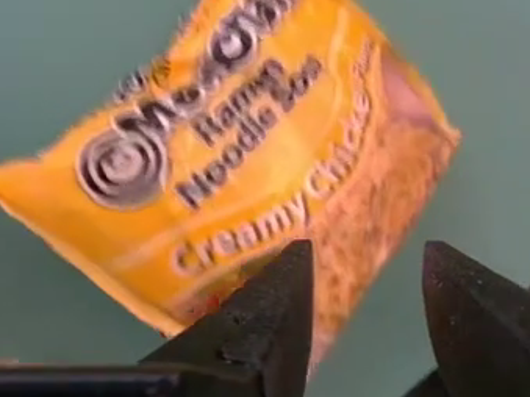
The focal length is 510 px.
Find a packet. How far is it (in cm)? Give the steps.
Pixel: (275, 138)
Opposite edges: (111, 295), (393, 49)
Size in the image = √((393 − 111)² + (295 − 49)²) = 374 px
True size ≈ 11.5 cm
Distance from the camera = focal length × true size ÷ size in the image = 510 × 11.5 ÷ 374 = 15.7 cm
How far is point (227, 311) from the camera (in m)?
0.073
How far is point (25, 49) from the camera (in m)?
0.159
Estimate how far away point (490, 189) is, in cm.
24.3
